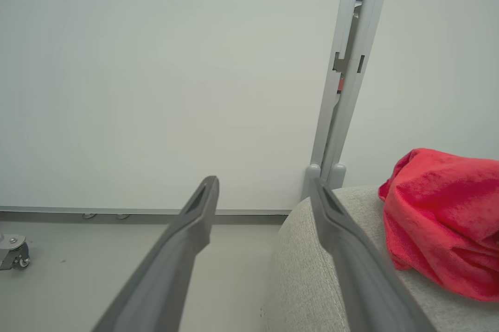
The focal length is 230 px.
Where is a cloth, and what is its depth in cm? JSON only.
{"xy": [454, 197], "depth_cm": 17.4}
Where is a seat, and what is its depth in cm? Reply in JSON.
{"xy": [304, 307], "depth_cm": 23.4}
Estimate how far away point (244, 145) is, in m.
0.580
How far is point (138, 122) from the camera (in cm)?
53.7
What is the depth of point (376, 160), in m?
0.621
